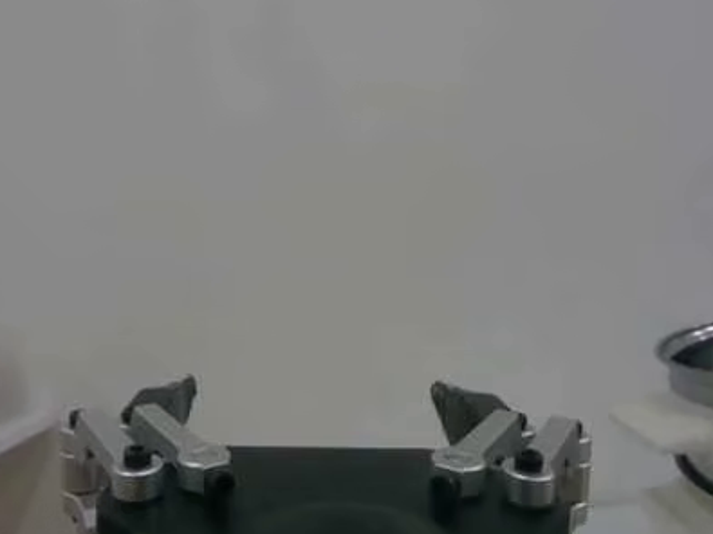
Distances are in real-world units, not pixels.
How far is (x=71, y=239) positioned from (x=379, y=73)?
42.7 cm

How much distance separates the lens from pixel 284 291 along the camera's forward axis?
2.316 feet

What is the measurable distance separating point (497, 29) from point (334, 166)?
24.6 centimetres

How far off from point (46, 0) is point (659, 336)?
0.835m

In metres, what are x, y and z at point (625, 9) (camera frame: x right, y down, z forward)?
(0.305, -0.294, 0.700)

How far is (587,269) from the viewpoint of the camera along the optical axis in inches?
27.81

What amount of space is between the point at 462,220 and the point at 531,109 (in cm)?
15.0

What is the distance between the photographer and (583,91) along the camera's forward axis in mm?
701

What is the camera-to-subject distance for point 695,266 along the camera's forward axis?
706mm

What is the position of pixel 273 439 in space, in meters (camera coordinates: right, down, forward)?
(-0.101, 0.206, 0.711)

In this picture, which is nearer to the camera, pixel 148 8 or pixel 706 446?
pixel 706 446

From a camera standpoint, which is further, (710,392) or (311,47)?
(311,47)

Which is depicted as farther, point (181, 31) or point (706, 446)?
point (181, 31)

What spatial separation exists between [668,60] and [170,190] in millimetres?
595

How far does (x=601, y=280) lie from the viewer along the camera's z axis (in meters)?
0.707

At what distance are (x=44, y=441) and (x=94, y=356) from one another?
12.7cm

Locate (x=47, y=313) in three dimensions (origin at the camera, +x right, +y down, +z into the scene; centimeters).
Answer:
(-38.5, 5.8, 70.5)

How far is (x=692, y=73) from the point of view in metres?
0.701

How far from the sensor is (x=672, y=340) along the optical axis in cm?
46.4

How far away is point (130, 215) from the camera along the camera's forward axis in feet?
2.301

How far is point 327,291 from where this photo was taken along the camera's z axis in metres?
0.706
